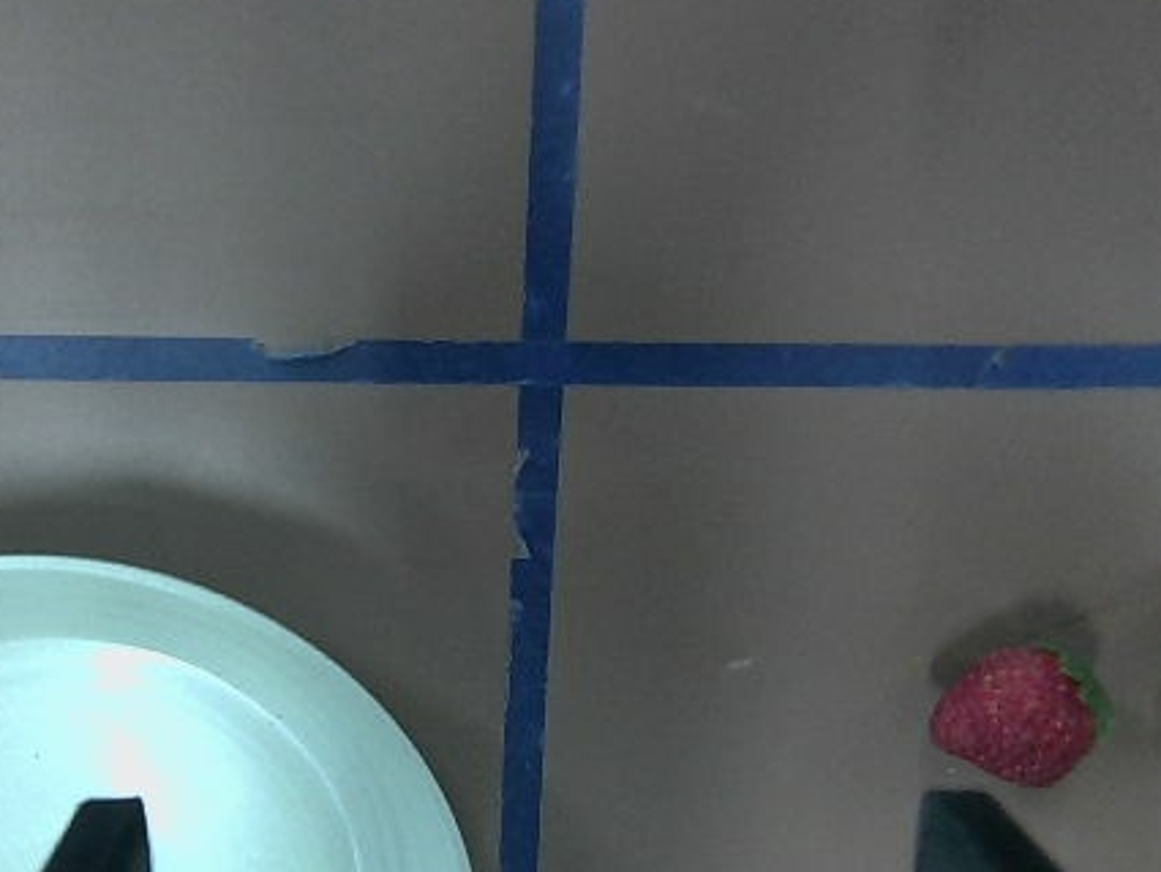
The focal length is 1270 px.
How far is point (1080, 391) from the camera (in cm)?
28.2
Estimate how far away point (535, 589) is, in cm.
29.6
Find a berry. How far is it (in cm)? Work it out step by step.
Position in the image: (1026, 715)
Edges: (973, 764), (1075, 662)
Size in the image = √((1075 - 973)² + (764 - 662)²) = 144 px
Real size ≈ 3.2 cm
Depth = focal length · real size / size in the image = 1270 · 3.2 / 144 = 28.2 cm
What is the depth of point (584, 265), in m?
0.271
